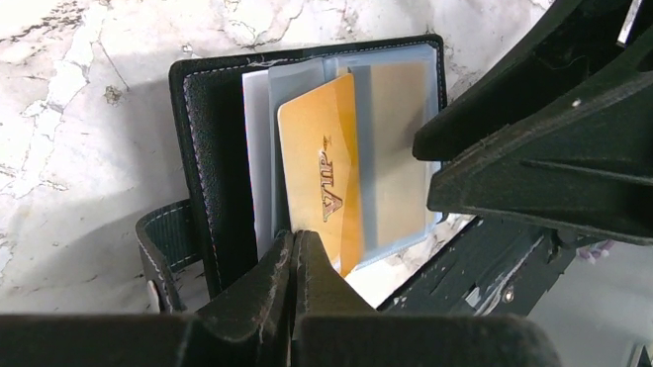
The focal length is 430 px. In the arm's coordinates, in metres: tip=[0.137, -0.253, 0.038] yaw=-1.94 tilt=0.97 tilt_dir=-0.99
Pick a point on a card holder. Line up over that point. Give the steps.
Card holder: at (206, 79)
Spot straight below the gripper: (253, 225)
Gap right in the picture ~ -0.031 m
Gap up in the picture ~ 0.052 m
Picture right, in the arm's axes = (cos(yaw), sin(yaw)) = (cos(-1.94), sin(-1.94)) = (-0.361, -0.933)
Picture up, in the arm's axes = (-sin(yaw), cos(yaw)) = (0.933, -0.361)
Move = gap right * picture right + gap up * picture up = -0.031 * (-0.361, -0.933) + 0.052 * (0.933, -0.361) = (0.060, 0.010) m
Target = tip + move = (0.137, -0.253) + (0.060, 0.010) = (0.197, -0.243) m
Length of the move = sqrt(0.060**2 + 0.010**2) = 0.061 m
Lined up before moving (within 0.02 m)? 0.061 >= 0.02, so no
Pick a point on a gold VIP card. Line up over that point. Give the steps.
Gold VIP card: at (317, 117)
Spot straight below the gripper: (253, 225)
Gap right in the picture ~ 0.011 m
Gap up in the picture ~ 0.042 m
Picture right, in the arm's axes = (cos(yaw), sin(yaw)) = (cos(-1.94), sin(-1.94)) = (-0.361, -0.933)
Picture up, in the arm's axes = (-sin(yaw), cos(yaw)) = (0.933, -0.361)
Move = gap right * picture right + gap up * picture up = 0.011 * (-0.361, -0.933) + 0.042 * (0.933, -0.361) = (0.035, -0.025) m
Target = tip + move = (0.137, -0.253) + (0.035, -0.025) = (0.172, -0.278) m
Length of the move = sqrt(0.035**2 + (-0.025)**2) = 0.043 m
Lined up before moving (within 0.02 m)? 0.043 >= 0.02, so no
